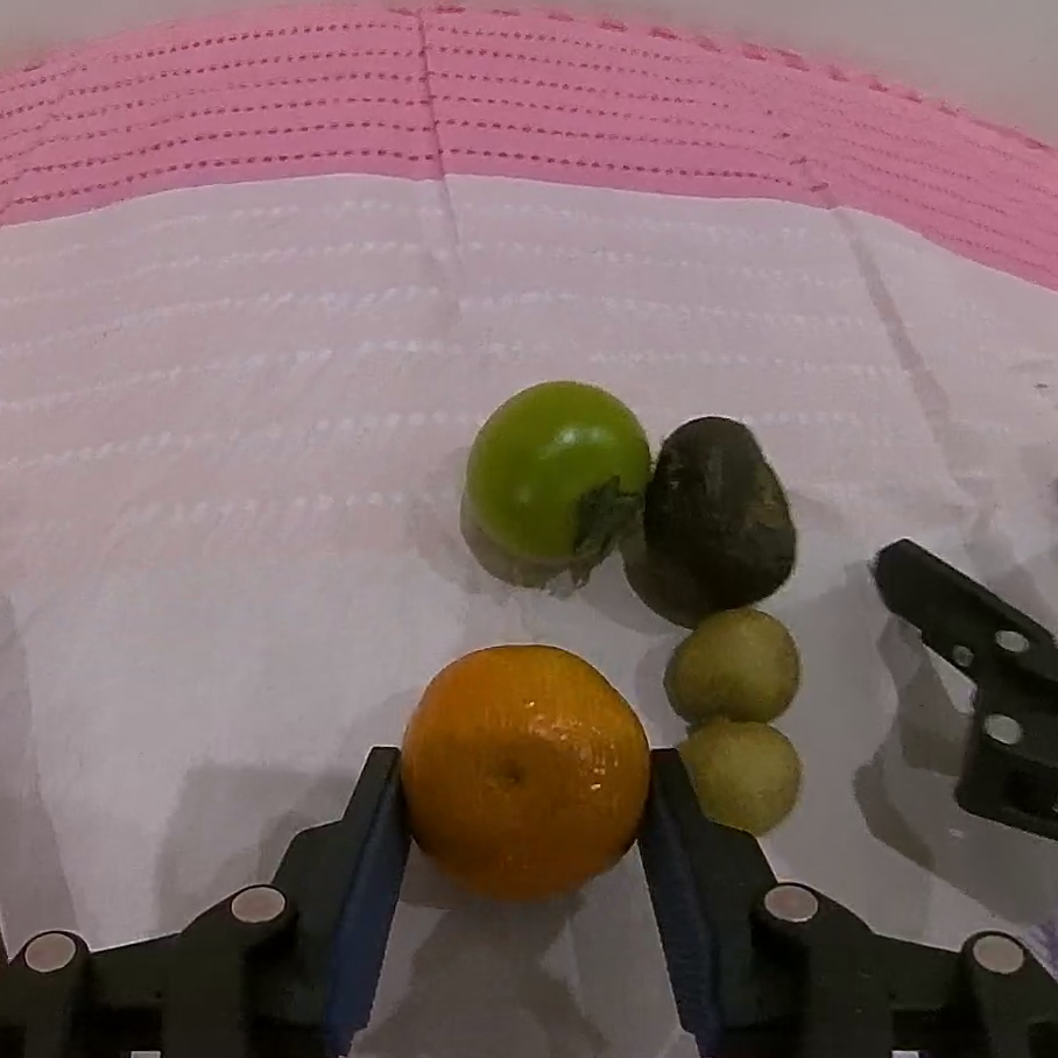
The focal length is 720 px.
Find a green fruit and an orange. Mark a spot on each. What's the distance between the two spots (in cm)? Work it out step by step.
Green fruit: pixel (734, 668), depth ~ 13.2 cm
Orange: pixel (527, 762), depth ~ 9.9 cm
Difference in the image plane ~ 4.1 cm
Depth difference = 13.2 - 9.9 = 3.3 cm
Total distance = sqrt(difference in the image plane**2 + depth difference**2) = sqrt(4.1**2 + 3.3**2) = 5.3 cm
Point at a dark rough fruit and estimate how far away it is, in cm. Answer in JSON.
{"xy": [720, 531], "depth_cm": 13.4}
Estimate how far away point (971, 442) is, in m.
0.193
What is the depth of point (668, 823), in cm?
9.4
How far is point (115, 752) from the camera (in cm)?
12.6
